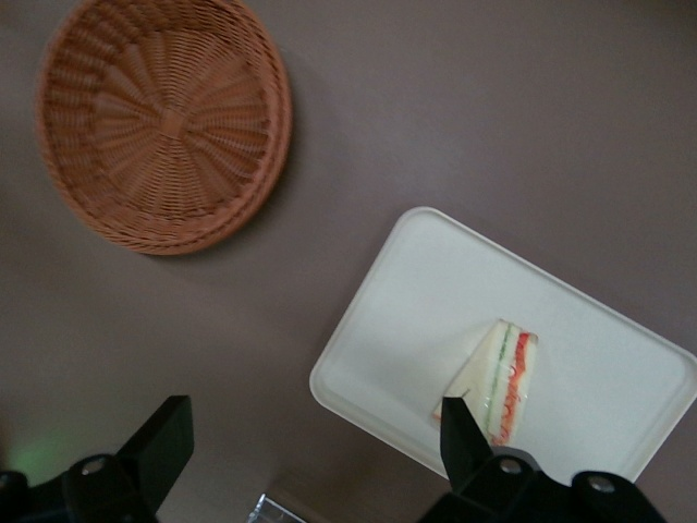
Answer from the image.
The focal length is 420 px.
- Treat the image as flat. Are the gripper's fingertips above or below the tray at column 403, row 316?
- Below
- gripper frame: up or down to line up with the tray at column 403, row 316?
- Down
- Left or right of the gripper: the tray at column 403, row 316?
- Right
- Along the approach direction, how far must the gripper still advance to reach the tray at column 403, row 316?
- About 32.0 cm
